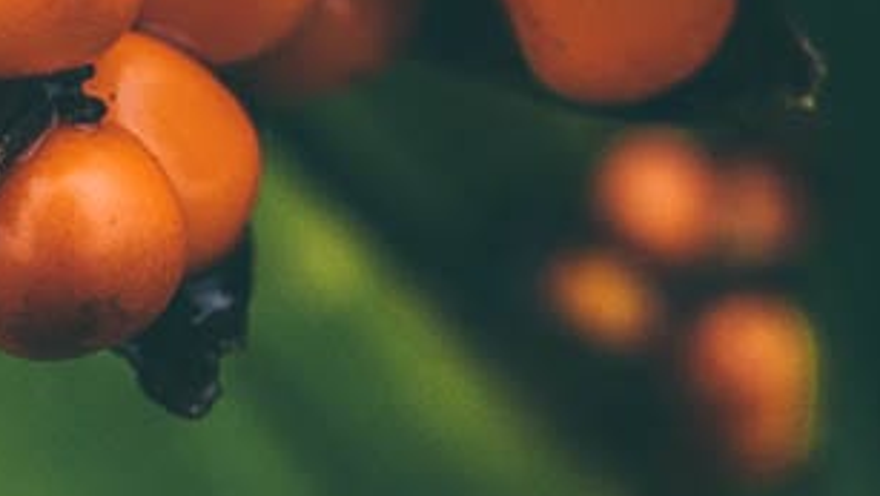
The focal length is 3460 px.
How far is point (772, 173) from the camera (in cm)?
18.3
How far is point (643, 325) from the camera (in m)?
0.17
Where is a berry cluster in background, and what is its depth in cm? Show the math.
Pixel: (697, 293)
Edge pixels: (626, 133), (778, 477)
Apparent size = √((778 - 626)² + (477 - 133)²) = 376 px
Actual size ≈ 1.9 cm
Distance = focal length × actual size / apparent size = 3460 × 1.9 / 376 = 17.5 cm
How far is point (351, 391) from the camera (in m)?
0.16
